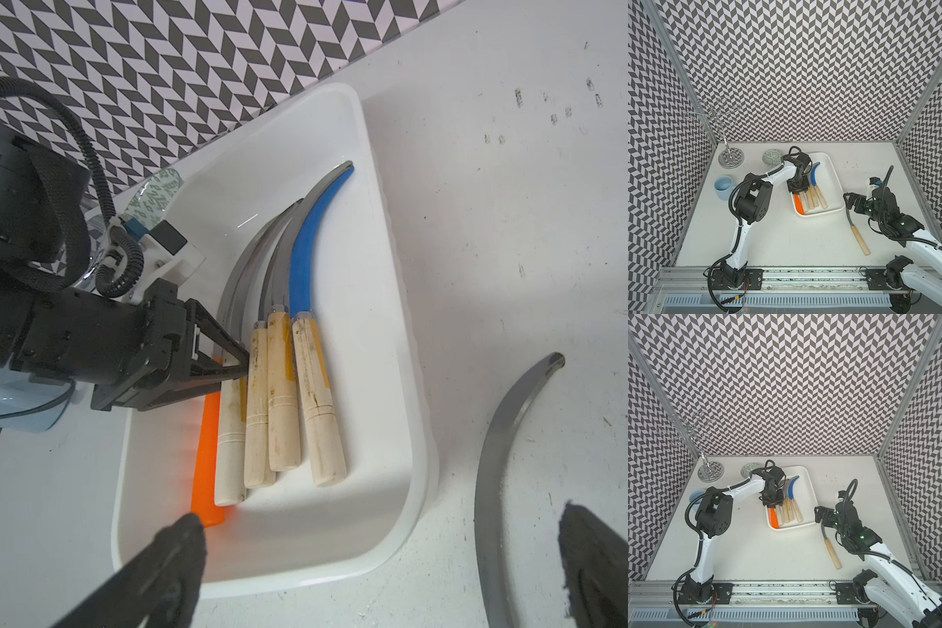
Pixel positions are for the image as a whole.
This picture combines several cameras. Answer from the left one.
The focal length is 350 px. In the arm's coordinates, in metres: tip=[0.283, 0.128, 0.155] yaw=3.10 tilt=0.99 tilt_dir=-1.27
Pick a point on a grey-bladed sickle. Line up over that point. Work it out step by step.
Grey-bladed sickle: at (492, 462)
Spot straight below the gripper: (466, 515)
Error right in the picture ≈ 0.020 m
Error up in the picture ≈ 0.027 m
Picture right, in the arm's axes = (cos(yaw), sin(yaw)) = (cos(3.10), sin(3.10)) = (-0.999, 0.042)
Picture up, in the arm's axes = (-sin(yaw), cos(yaw)) = (-0.042, -0.999)
Move = error right × picture right + error up × picture up = 0.020 × (-0.999, 0.042) + 0.027 × (-0.042, -0.999) = (-0.021, -0.026) m
New position = tip + move = (0.283, 0.128) + (-0.021, -0.026) = (0.262, 0.102) m
Length of the move = √((-0.021)² + (-0.026)²) = 0.033 m
Lined up to begin with (within 0.02 m)? 0.033 ≥ 0.02, so no
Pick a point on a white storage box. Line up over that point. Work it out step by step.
White storage box: at (418, 434)
Spot straight below the gripper: (466, 515)
Error right in the picture ≈ -0.003 m
Error up in the picture ≈ 0.033 m
Picture right, in the arm's axes = (cos(yaw), sin(yaw)) = (cos(3.10), sin(3.10)) = (-0.999, 0.042)
Picture up, in the arm's axes = (-sin(yaw), cos(yaw)) = (-0.042, -0.999)
Move = error right × picture right + error up × picture up = -0.003 × (-0.999, 0.042) + 0.033 × (-0.042, -0.999) = (0.002, -0.033) m
New position = tip + move = (0.283, 0.128) + (0.002, -0.033) = (0.285, 0.095) m
Length of the move = √(0.002² + (-0.033)²) = 0.033 m
Lined up to begin with (within 0.02 m)? 0.033 ≥ 0.02, so no
